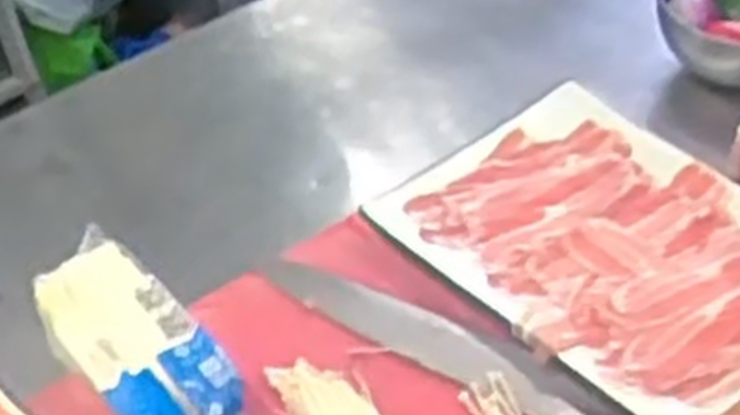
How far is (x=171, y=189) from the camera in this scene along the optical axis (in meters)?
1.011

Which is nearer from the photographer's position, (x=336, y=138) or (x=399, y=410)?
(x=399, y=410)

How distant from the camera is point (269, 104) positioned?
3.598ft

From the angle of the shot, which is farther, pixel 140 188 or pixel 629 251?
pixel 140 188

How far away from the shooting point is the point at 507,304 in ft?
2.648

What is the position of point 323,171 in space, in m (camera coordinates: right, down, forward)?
(-0.036, -0.028, 1.027)

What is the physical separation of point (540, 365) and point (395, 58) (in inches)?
17.52

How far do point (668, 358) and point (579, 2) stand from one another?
1.669 ft

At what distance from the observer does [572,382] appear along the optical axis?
763 millimetres

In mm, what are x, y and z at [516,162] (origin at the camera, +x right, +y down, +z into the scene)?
(105, -33, 920)

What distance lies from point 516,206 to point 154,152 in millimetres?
318

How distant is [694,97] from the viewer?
1.077m

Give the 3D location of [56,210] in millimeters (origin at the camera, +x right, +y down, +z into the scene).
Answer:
(-238, 3, 1002)

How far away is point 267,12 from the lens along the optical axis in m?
1.205

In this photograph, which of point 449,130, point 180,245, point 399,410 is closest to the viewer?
point 399,410

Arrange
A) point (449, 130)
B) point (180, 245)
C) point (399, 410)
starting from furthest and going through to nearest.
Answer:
point (449, 130) > point (180, 245) > point (399, 410)

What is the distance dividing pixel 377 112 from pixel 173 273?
246mm

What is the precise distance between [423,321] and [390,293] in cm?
3.6

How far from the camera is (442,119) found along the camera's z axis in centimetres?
108.4

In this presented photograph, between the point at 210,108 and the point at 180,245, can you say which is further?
the point at 210,108

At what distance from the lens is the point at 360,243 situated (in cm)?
86.9

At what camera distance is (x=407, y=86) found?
3.686ft

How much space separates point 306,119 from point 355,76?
6.6 cm
